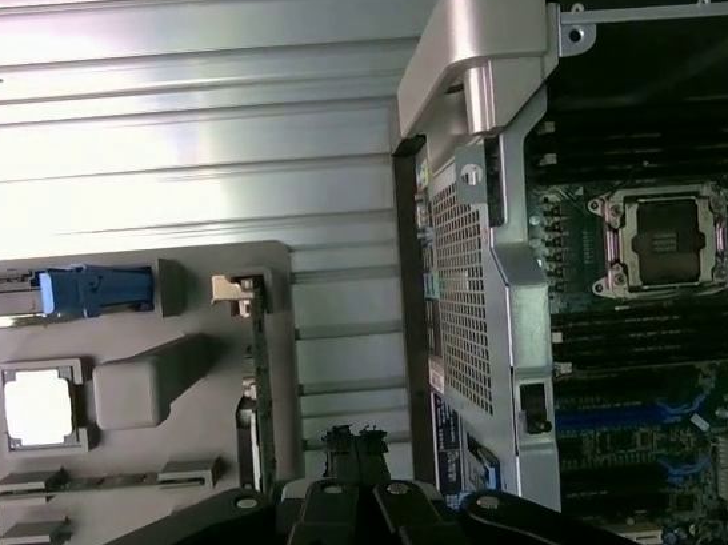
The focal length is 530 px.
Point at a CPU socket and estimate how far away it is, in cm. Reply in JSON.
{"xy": [666, 232], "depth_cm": 35.2}
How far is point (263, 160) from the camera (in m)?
0.366
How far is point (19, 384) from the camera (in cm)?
34.9
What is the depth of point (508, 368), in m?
0.207
